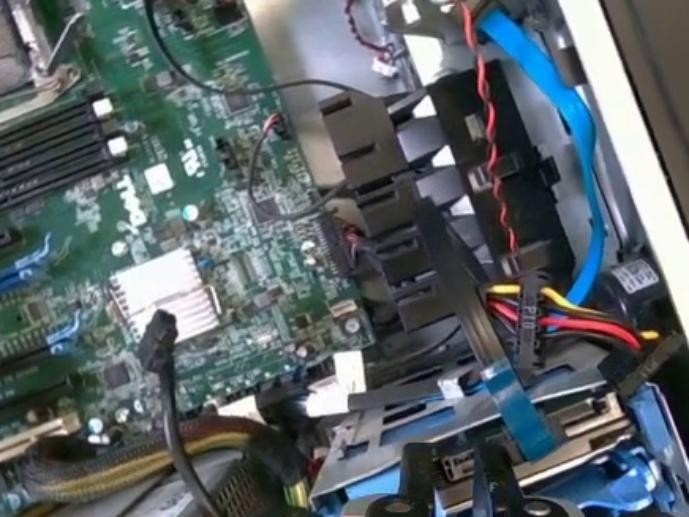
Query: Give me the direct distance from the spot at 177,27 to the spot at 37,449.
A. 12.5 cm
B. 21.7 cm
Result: B. 21.7 cm
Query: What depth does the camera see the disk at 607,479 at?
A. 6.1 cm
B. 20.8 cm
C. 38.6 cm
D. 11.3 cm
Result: B. 20.8 cm
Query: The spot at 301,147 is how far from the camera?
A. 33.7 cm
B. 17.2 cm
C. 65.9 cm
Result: A. 33.7 cm
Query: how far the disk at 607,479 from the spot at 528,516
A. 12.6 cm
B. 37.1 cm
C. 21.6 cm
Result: A. 12.6 cm
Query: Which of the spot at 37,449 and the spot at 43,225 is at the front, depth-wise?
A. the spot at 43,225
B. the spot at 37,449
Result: B. the spot at 37,449
